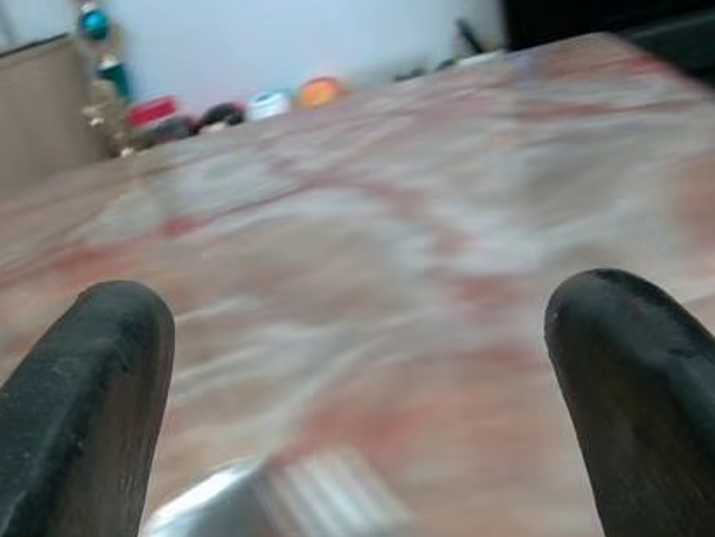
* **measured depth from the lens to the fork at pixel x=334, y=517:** 21.9 cm
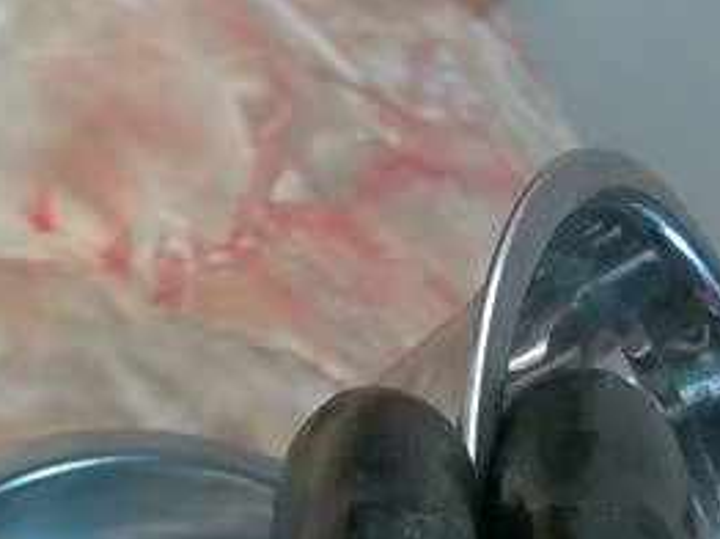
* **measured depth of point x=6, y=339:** 25.0 cm
